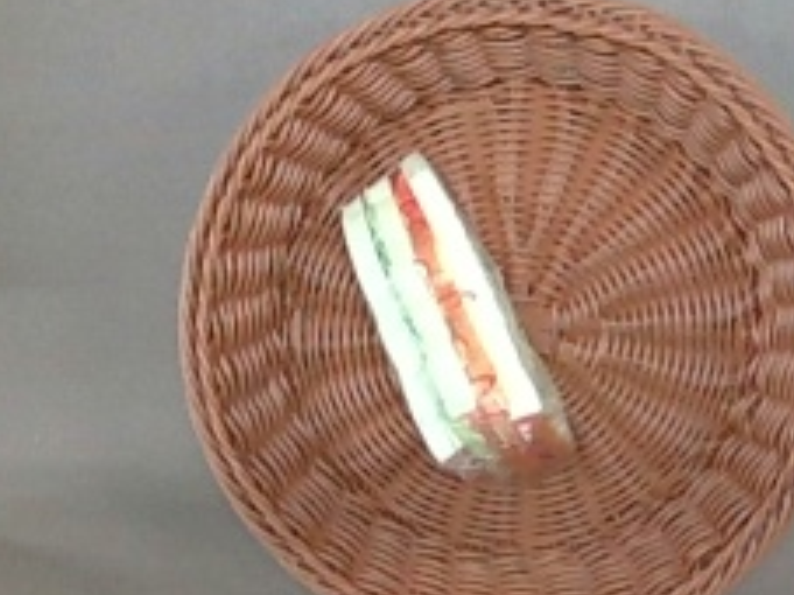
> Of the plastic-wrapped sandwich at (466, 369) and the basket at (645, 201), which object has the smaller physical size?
plastic-wrapped sandwich
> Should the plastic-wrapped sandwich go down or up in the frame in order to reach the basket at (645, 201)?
up
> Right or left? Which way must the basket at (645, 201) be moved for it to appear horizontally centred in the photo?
left
